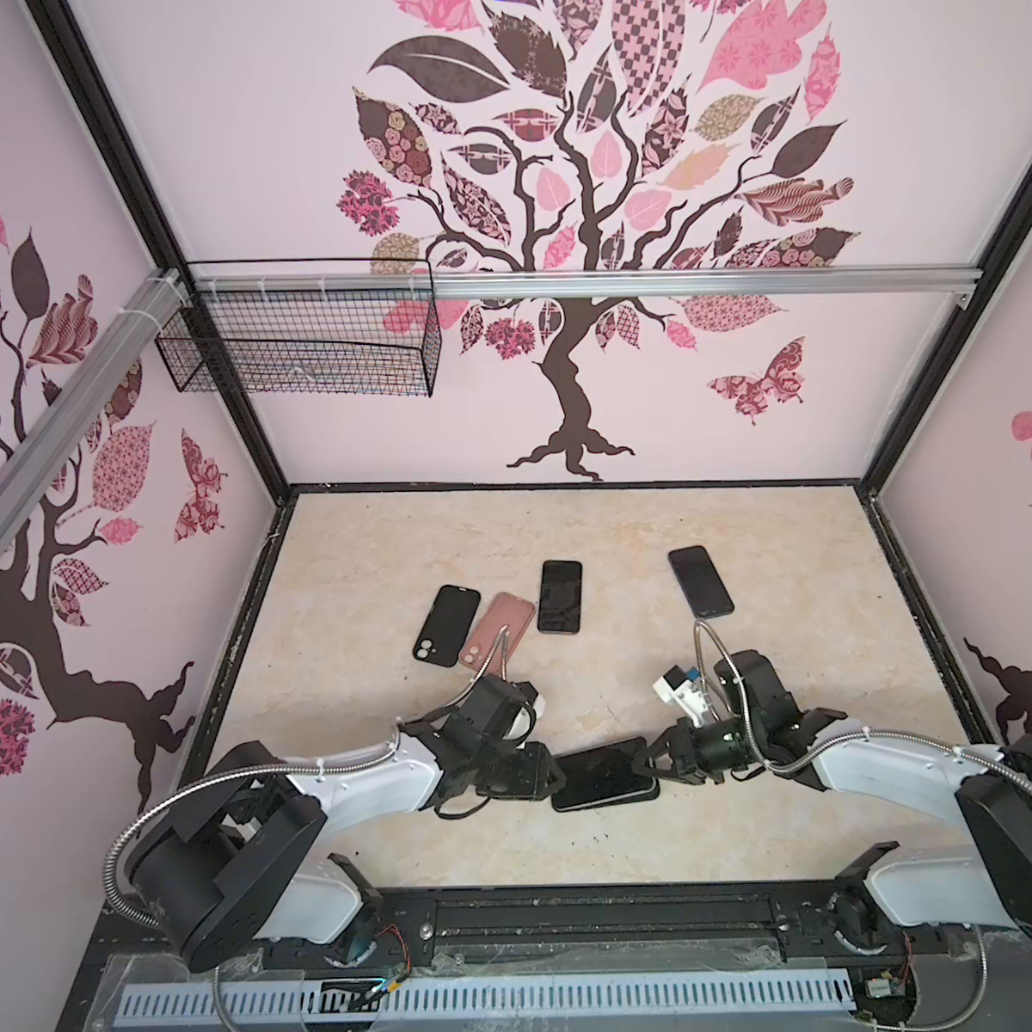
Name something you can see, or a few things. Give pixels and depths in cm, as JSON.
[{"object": "dark smartphone", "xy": [706, 595], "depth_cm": 106.5}, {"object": "purple edged smartphone", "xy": [562, 580], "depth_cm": 107.9}, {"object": "black wire basket", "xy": [347, 342], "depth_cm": 81.5}, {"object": "black empty phone case", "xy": [445, 628], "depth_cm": 102.9}]
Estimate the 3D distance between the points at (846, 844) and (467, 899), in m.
0.498
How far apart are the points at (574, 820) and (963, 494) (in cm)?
95.1
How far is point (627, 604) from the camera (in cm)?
106.4
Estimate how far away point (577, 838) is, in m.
0.822
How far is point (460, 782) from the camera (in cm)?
66.9
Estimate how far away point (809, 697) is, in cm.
95.9
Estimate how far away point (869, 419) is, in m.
1.200
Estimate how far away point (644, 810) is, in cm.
84.2
